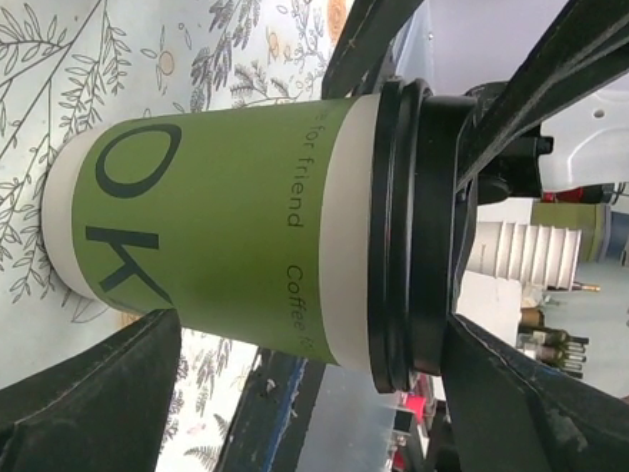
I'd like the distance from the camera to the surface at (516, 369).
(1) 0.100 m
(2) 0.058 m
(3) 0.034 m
(1) 0.100 m
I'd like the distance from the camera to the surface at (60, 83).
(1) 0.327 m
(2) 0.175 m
(2) 0.175 m
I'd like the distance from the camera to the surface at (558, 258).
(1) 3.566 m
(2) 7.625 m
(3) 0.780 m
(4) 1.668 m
(3) 0.780 m
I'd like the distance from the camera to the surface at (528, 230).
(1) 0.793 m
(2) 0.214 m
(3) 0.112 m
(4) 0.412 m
(1) 0.793 m
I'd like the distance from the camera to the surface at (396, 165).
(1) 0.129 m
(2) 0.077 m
(1) 0.129 m
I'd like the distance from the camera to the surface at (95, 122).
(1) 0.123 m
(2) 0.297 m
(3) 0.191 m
(3) 0.191 m
